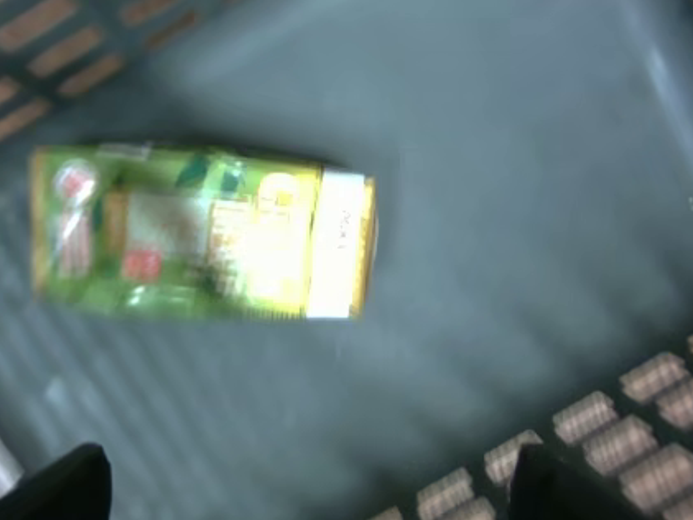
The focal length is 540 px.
[INFO] the packet left/right of gripper: left
[INFO] TCP approach distance the packet: 13.2 centimeters
